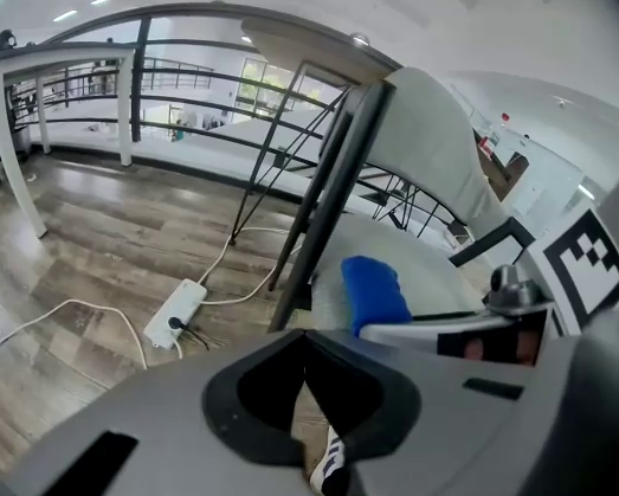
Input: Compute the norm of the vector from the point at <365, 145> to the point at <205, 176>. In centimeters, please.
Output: Around 115.8 cm.
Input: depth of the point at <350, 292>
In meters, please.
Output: Around 0.153 m.
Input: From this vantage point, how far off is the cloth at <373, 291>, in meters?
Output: Around 0.144 m.
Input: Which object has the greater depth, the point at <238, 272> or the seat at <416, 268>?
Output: The point at <238, 272>.
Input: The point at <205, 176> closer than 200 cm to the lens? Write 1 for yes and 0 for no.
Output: 1
